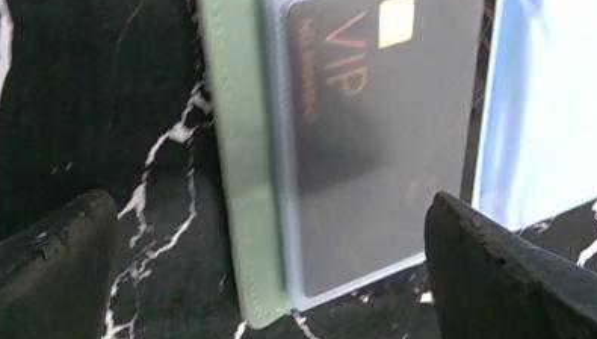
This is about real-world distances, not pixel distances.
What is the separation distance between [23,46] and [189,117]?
0.127ft

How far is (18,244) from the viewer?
0.345 feet

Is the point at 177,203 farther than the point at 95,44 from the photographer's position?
Yes

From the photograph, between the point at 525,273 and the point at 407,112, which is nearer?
the point at 525,273

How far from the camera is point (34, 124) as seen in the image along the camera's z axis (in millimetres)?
132

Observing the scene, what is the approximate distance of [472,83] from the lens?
0.163 m

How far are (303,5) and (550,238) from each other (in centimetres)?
14.5

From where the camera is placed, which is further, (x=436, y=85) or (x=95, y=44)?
(x=436, y=85)

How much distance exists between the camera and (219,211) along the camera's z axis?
0.542ft

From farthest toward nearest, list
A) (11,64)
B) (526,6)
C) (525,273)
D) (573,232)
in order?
1. (573,232)
2. (526,6)
3. (11,64)
4. (525,273)

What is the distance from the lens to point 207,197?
0.161m

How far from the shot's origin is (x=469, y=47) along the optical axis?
0.155 m

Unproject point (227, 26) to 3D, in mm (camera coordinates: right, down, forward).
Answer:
(-14, -29, 130)

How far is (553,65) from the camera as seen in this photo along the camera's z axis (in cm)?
17.2

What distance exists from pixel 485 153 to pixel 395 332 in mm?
76

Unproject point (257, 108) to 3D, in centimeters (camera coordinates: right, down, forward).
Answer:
(-0.9, -1.4, 14.4)

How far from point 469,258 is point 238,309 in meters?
0.090

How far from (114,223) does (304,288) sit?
2.24 inches

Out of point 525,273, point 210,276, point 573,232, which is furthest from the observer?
point 573,232

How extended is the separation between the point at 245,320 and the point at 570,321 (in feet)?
0.380

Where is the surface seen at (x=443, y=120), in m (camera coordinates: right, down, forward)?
(0.036, -0.013, 0.165)

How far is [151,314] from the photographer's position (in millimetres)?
175

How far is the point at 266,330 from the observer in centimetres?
19.8
